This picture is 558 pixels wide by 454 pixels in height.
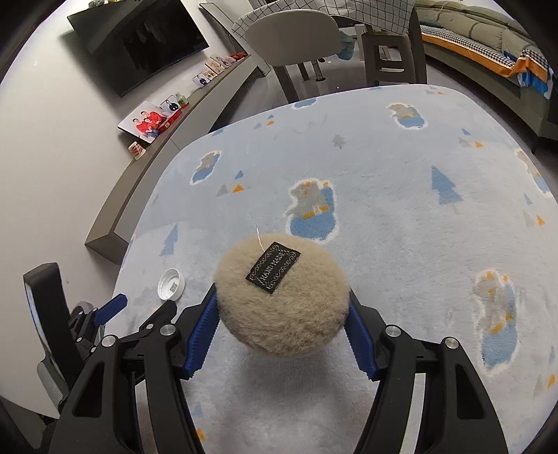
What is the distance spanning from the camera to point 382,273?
0.158 meters

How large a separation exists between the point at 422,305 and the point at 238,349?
0.513ft

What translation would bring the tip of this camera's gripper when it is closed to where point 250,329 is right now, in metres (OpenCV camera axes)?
(-0.015, 0.006, -0.036)

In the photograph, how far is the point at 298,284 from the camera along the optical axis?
0.097 m

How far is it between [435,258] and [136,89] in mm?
1574

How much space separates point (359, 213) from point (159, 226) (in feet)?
0.988

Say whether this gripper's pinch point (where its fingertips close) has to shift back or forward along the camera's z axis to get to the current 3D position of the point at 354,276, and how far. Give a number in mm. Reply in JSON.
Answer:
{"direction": "forward", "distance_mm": 37}

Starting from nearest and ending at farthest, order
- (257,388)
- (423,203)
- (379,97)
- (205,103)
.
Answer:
(257,388) → (423,203) → (379,97) → (205,103)

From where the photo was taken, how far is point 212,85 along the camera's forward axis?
4.053 feet

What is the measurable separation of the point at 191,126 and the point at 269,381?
121.1cm

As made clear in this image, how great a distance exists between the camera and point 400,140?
22.3 centimetres

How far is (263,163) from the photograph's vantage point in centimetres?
29.0

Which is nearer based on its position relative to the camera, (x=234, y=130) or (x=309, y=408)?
(x=309, y=408)

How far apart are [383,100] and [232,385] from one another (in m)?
0.448

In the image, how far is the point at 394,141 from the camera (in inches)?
8.88

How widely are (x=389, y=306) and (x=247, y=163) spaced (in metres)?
0.267

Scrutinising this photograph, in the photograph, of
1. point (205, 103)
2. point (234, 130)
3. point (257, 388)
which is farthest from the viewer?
point (205, 103)

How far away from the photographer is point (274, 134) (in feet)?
1.070

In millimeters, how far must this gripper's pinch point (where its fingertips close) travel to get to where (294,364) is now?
63

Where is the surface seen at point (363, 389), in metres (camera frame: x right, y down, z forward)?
(0.060, 0.108, 0.117)

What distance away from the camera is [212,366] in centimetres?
16.6

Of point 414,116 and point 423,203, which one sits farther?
point 414,116

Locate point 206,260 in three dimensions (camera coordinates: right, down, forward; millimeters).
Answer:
(-83, 25, 234)

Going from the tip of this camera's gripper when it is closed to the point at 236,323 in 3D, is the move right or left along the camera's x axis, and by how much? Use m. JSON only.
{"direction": "left", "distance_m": 0.022}

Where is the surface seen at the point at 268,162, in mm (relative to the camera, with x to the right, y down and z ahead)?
(-16, -107, 288)

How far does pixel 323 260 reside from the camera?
0.340 feet
